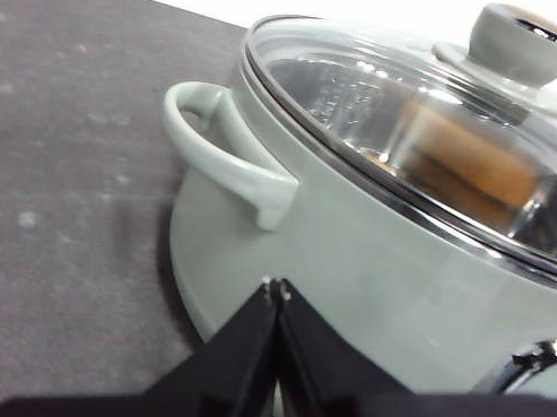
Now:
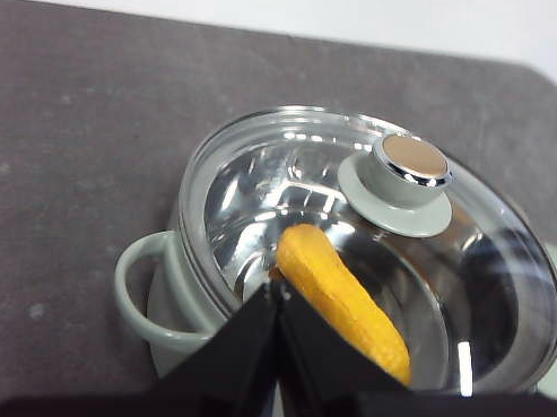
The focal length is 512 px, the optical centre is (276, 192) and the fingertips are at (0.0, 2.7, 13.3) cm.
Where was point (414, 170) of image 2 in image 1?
[540, 26]
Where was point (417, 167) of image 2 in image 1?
[542, 26]
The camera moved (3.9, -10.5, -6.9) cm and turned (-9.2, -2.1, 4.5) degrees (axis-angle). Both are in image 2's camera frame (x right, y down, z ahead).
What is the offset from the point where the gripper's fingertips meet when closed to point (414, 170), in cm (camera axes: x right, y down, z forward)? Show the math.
Same point in image 1: (540, 26)
Lens distortion: small
Without the rotation = (540, 26) rotated by (9.2, 2.1, -4.5) degrees = (566, -99)
Parallax in y = -99 − 170 = -269 px
Pixels from centre = -99 − 192 = -291 px
Depth = (focal length × move down − pixels from centre × move ahead) / parallax = (512 × (-10.5) − (-291) × (-6.9)) / (-269) = (-5376 − 2007.9) / (-269) = -7383.9 / (-269) = 27.4 cm
Right of the camera = (x − centre x) × depth / focal length = (414 − 276) × 27.4 / 512 = 7.4 cm
Down from the camera = (y − centre y) × depth / focal length = (170 − 192) × 27.4 / 512 = -1.2 cm
From the fingertips = (right, down, depth) − fingertips = (7.4, -1.2, 27.4) − (0.0, 2.7, 13.3) = (7.4, -3.9, 14.1) cm
Between the fingers? no
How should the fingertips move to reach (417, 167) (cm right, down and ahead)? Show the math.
Same point in image 1: (542, 26)
Lens distortion: small
Without the rotation = (542, 26) rotated by (9.2, 2.1, -4.5) degrees = (568, -99)
Parallax in y = -99 − 167 = -266 px
Pixels from centre = -99 − 192 = -291 px
Depth = (focal length × move down − pixels from centre × move ahead) / parallax = (512 × (-10.5) − (-291) × (-6.9)) / (-266) = (-5376 − 2007.9) / (-266) = -7383.9 / (-266) = 27.8 cm
Right of the camera = (x − centre x) × depth / focal length = (417 − 276) × 27.8 / 512 = 7.7 cm
Down from the camera = (y − centre y) × depth / focal length = (167 − 192) × 27.8 / 512 = -1.4 cm
From the fingertips = (right, down, depth) − fingertips = (7.7, -1.4, 27.8) − (0.0, 2.7, 13.3) = (7.7, -4.1, 14.5) cm
Between the fingers? no
